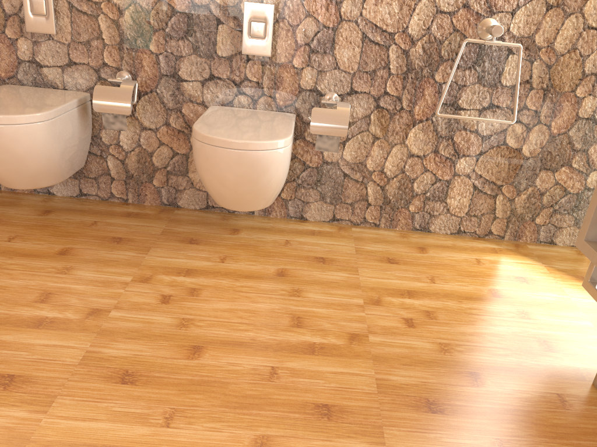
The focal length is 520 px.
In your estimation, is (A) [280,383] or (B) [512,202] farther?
(B) [512,202]

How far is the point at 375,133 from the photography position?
2.25 m

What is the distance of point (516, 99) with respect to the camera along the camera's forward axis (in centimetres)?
206

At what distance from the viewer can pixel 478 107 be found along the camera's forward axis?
86.2 inches

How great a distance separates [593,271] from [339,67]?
1.22 meters

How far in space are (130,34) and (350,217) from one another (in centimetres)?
123

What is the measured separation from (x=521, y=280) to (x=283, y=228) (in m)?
1.03

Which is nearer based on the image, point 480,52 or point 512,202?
point 480,52

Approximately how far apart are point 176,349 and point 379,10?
1.49 metres

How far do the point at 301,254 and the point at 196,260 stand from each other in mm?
429

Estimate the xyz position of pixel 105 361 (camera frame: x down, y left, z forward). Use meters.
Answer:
(0.39, 0.54, 1.45)

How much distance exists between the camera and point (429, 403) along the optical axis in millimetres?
1419

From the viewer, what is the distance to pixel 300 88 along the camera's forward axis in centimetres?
218

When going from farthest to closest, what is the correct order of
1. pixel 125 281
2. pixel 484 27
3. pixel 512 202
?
pixel 512 202
pixel 484 27
pixel 125 281

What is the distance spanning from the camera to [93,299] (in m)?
1.71

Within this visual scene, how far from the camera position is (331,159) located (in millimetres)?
2304

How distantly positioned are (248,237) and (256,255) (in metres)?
0.17

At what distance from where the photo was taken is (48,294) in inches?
67.4

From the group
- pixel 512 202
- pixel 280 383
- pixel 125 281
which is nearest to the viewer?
pixel 280 383

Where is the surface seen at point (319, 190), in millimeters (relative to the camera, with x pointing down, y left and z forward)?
(-153, -97, 2364)

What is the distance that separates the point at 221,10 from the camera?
206 centimetres

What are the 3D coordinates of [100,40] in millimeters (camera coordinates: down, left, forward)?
(-752, 812, 2121)

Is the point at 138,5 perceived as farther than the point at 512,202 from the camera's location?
No
